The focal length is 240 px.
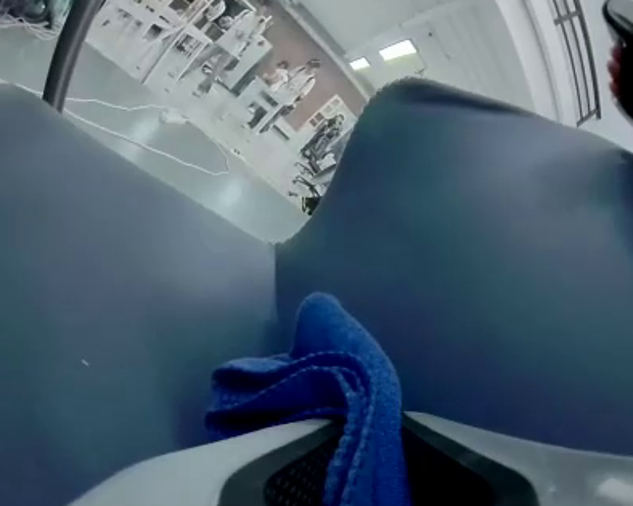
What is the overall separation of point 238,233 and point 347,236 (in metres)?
0.130

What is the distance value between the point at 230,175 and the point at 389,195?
1508mm

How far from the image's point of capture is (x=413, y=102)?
0.742 feet

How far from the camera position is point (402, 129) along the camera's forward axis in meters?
0.225

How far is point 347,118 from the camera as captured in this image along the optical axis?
6704 mm

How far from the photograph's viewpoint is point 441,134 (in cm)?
20.7

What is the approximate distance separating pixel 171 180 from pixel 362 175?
1.052 metres

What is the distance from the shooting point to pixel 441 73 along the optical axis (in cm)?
306.4

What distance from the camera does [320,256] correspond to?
0.243 meters

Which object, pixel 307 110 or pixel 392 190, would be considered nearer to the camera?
pixel 392 190

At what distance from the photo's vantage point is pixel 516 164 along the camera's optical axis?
16.8 cm

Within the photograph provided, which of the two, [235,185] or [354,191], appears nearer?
[354,191]

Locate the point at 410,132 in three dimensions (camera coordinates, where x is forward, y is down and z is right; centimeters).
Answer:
(22.1, -12.3, 8.7)

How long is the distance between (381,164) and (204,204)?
1.037m

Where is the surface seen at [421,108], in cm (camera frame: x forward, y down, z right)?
(22.2, -15.4, 9.9)

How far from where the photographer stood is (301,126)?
6887mm

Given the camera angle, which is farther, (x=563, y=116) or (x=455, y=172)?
(x=563, y=116)

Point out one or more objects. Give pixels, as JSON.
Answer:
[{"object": "blue cloth", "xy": [351, 378]}]
